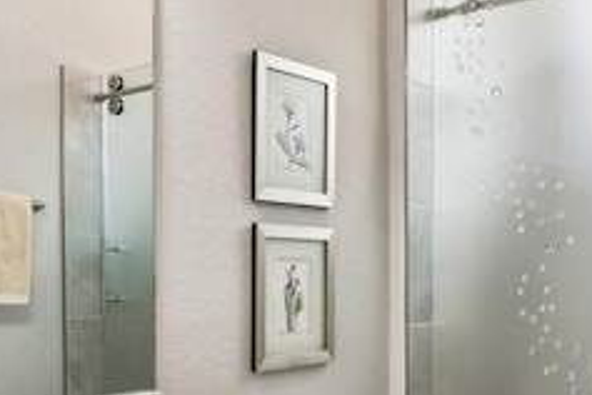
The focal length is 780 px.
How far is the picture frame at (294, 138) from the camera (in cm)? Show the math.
Edges: (292, 59), (292, 206)
Actual size ~ 33.3 cm
Size in the image = 206 - 59 = 147 px
Depth = focal length * actual size / size in the image = 780 * 33.3 / 147 = 176.7 cm
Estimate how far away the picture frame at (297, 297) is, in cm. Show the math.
Edges: (292, 224), (292, 370)
Actual size ~ 33.3 cm
Size in the image = 370 - 224 = 146 px
Depth = focal length * actual size / size in the image = 780 * 33.3 / 146 = 177.9 cm
